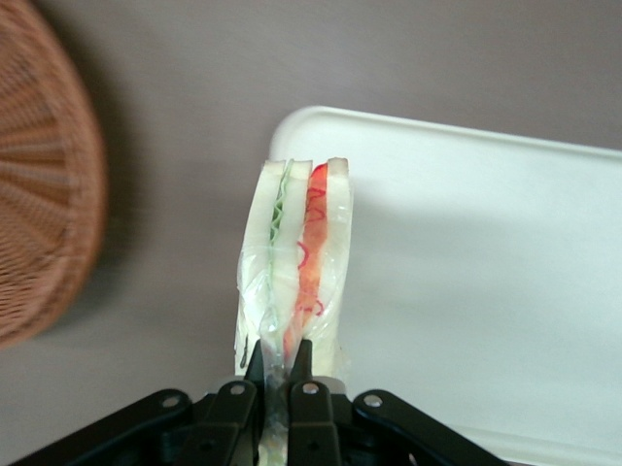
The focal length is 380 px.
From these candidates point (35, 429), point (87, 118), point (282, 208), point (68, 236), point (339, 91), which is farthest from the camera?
point (35, 429)

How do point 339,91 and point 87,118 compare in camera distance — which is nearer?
point 87,118

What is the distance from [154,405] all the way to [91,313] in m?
0.267

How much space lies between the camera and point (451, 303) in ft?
0.996

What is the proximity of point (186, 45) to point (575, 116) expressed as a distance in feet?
0.920

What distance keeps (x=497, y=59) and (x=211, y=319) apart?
0.968 ft

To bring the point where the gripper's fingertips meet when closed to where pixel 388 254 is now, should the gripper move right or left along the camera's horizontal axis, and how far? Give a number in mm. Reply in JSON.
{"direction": "right", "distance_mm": 71}

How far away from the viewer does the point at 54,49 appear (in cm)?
21.9

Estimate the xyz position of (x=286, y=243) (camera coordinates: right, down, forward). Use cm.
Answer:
(-1.1, 0.2, 14.7)

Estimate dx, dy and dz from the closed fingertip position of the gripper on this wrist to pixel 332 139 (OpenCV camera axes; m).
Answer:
(0.026, -0.125, 0.113)

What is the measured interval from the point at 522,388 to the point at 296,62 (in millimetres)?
320

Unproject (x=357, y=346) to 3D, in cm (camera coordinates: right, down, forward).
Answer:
(3.7, 9.2, 31.9)

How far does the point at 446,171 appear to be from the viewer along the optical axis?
27.7cm

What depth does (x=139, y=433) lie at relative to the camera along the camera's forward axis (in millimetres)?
96

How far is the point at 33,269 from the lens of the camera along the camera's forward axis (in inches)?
11.94

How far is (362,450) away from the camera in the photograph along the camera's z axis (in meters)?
0.107

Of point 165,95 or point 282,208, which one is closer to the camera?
point 282,208

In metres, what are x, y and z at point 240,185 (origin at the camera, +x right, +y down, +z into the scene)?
(-0.056, -0.040, 0.291)

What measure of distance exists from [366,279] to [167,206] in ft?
0.554

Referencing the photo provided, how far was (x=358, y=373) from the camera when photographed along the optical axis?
32.6 centimetres

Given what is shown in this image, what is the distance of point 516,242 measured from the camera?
0.287 m

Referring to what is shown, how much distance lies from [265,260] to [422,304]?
0.656ft

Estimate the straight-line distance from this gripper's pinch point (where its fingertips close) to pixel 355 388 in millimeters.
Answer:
191

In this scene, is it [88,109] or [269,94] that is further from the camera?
[269,94]

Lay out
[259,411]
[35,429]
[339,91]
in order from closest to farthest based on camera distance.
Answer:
[259,411], [339,91], [35,429]

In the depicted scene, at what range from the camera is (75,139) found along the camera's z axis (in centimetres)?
23.1

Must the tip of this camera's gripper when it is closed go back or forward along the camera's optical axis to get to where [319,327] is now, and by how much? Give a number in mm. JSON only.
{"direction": "back", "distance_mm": 20}
